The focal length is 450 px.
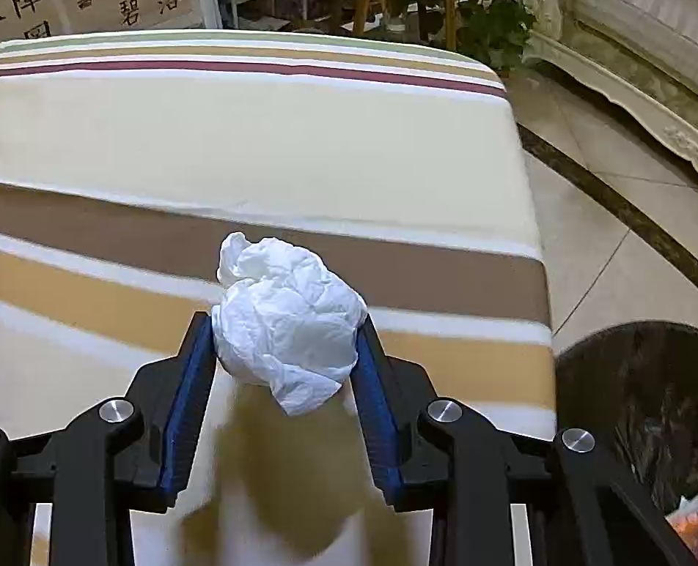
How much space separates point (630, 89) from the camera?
3.676ft

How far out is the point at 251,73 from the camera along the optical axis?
0.245m

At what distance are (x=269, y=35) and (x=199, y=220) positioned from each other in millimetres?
176

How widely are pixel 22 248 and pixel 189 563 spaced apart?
0.150 m

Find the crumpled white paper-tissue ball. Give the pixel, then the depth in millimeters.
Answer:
(286, 321), 104 millimeters

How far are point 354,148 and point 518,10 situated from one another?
128.9 cm

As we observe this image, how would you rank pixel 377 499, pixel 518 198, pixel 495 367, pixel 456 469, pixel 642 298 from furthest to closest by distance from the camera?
pixel 642 298, pixel 518 198, pixel 495 367, pixel 377 499, pixel 456 469

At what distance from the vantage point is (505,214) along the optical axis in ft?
0.613

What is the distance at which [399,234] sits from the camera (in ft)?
0.586

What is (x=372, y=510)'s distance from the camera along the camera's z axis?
12.1 centimetres

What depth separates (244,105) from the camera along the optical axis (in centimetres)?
22.5

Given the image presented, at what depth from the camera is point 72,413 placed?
128 millimetres

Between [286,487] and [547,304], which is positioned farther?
[547,304]

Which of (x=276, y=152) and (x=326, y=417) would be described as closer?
(x=326, y=417)

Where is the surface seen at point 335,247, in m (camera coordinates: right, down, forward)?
(-0.005, -0.014, 0.173)

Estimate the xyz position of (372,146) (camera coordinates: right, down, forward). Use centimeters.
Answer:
(1.2, -6.5, 20.9)

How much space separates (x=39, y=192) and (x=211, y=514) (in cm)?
17.3

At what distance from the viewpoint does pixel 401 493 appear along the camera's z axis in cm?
7.2
